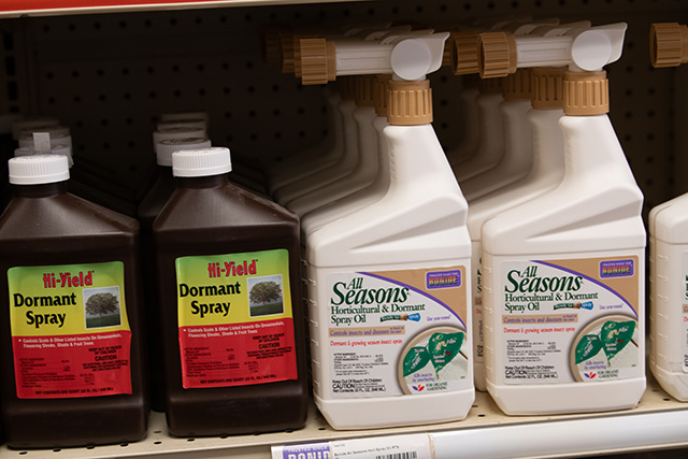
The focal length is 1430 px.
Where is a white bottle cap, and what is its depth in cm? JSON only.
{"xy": [38, 169], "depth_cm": 100.2}
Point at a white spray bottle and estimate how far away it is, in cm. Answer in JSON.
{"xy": [397, 275], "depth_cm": 102.9}
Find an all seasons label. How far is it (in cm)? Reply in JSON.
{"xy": [398, 332], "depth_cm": 103.9}
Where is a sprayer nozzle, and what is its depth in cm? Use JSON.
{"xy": [317, 61], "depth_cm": 102.8}
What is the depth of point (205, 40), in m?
1.316
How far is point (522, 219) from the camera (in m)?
1.039
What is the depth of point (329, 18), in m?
1.337
